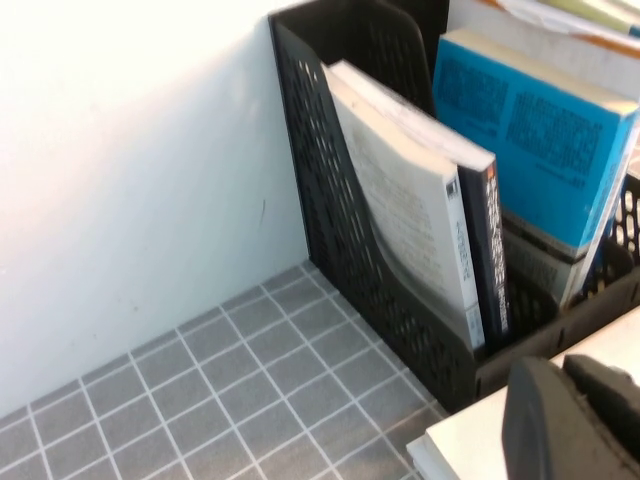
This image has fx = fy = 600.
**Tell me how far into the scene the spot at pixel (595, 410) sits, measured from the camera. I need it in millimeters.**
Roughly 90 mm

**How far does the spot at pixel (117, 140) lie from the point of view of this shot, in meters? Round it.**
Roughly 0.49 m

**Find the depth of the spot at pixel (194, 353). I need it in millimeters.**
Roughly 601 mm

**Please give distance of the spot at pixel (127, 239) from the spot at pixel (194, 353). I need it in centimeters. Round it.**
Roughly 14 cm

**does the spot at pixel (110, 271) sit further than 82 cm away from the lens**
No

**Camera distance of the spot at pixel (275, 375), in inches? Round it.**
Roughly 22 in

